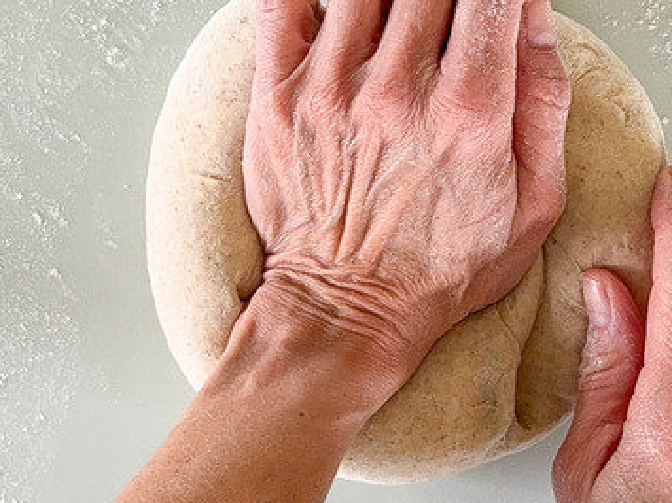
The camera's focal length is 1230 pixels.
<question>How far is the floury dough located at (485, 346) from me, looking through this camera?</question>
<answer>Looks like 18 in.</answer>
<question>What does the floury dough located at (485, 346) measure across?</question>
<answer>7 in wide.</answer>
